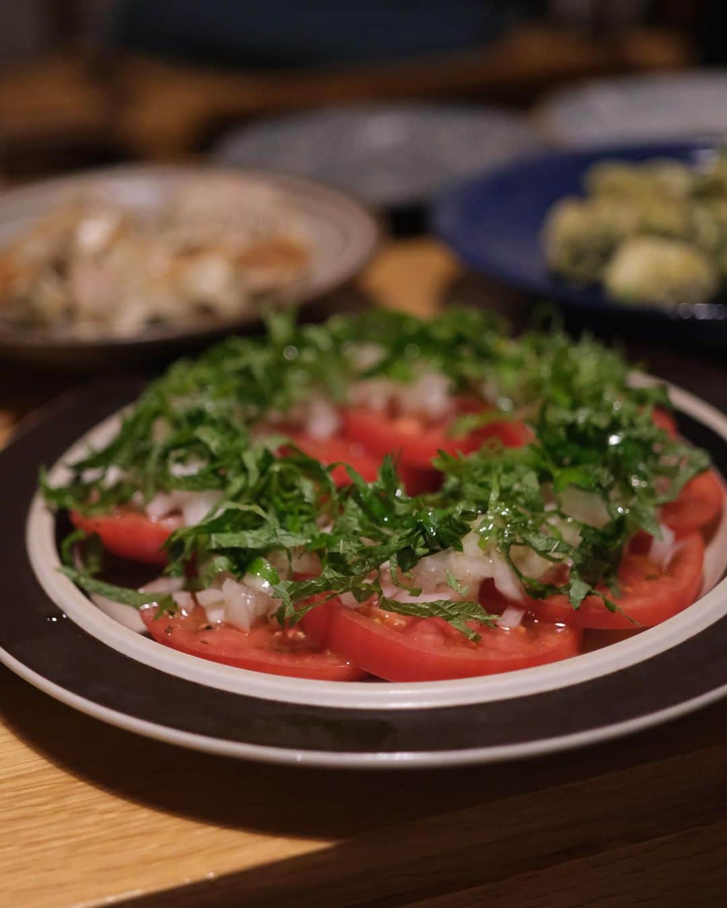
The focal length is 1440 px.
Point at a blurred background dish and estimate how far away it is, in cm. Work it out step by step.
Location: (383, 146)
Edges: (214, 151), (541, 143)
Size in pixels = √((541 − 214)² + (151 − 143)²) = 327 px
Real size ≈ 19.5 cm
Distance = focal length × real size / size in pixels = 1440 × 19.5 / 327 = 85.9 cm
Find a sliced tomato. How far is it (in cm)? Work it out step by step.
Location: (440, 644)
Edges: (328, 639), (576, 651)
Size in pixels = √((576 − 328)² + (651 − 639)²) = 248 px
Real size ≈ 6.7 cm
Distance = focal length × real size / size in pixels = 1440 × 6.7 / 248 = 38.9 cm
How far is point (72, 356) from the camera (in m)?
0.575
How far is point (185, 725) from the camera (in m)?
0.365
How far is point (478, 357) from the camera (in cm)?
52.2
